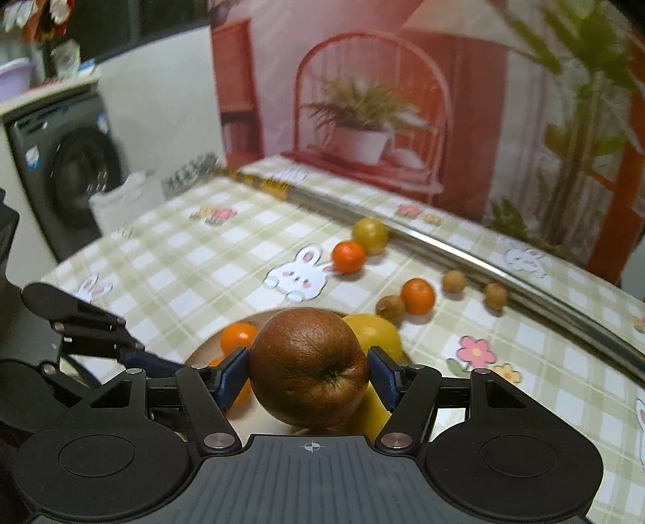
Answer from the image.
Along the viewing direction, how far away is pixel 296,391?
12.0 cm.
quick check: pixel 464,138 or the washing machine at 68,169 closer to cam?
Pixel 464,138.
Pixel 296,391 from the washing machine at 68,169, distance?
169.2 cm.
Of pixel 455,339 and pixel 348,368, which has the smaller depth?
Pixel 348,368.
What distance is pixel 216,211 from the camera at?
51.8 cm.
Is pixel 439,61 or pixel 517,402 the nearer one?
Pixel 517,402.
